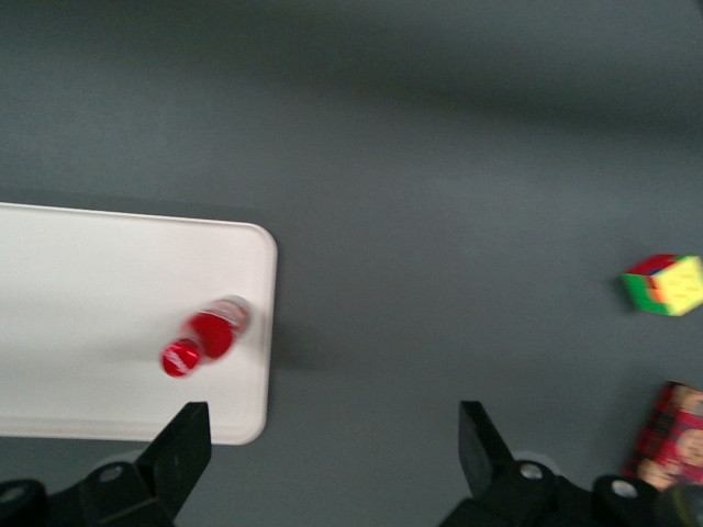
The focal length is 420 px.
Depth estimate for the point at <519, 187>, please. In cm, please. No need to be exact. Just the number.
53
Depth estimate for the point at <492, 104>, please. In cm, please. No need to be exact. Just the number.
53
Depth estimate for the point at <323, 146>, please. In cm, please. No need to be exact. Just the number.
51
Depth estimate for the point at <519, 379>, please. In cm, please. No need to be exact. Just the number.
55
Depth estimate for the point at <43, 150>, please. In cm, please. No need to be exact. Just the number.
48
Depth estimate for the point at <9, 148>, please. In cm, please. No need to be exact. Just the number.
48
